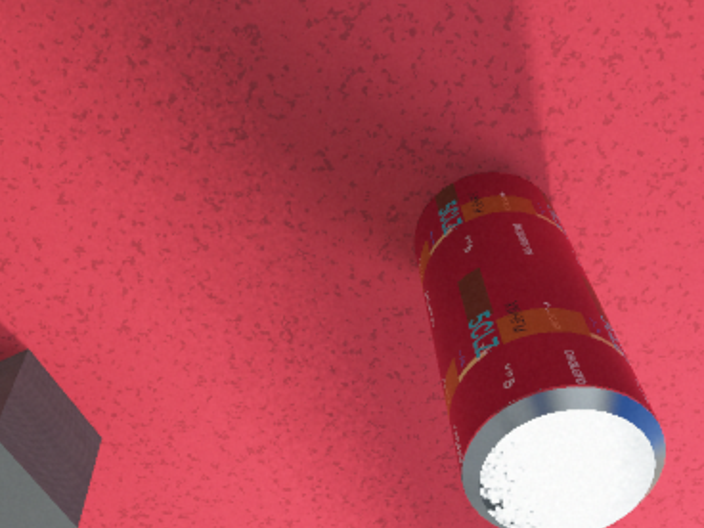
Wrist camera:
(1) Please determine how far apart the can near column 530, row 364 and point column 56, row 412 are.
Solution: 8 in
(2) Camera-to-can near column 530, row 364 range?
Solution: 10 in
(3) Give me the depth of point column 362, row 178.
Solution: 14 in
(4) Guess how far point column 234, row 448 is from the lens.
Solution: 16 in
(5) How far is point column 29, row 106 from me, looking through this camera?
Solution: 13 in
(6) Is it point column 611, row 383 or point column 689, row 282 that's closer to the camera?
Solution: point column 611, row 383
